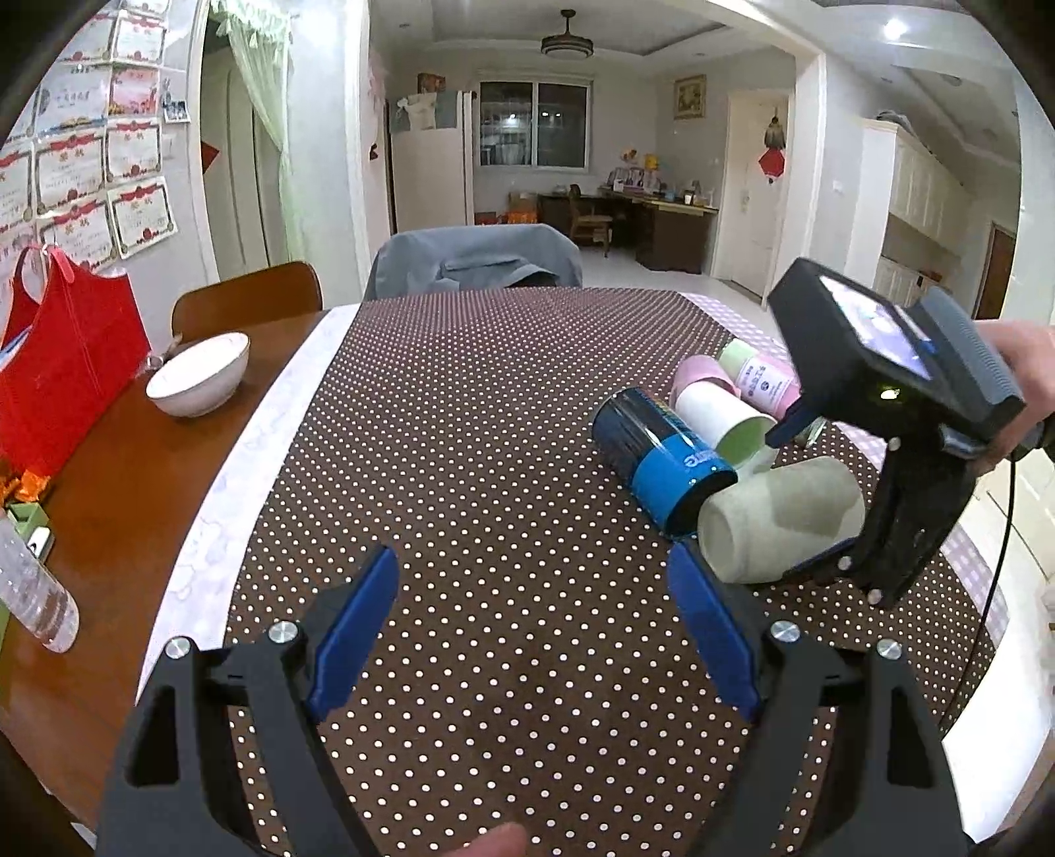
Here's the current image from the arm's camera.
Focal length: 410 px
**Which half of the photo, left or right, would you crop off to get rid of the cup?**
right

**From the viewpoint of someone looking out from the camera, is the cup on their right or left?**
right

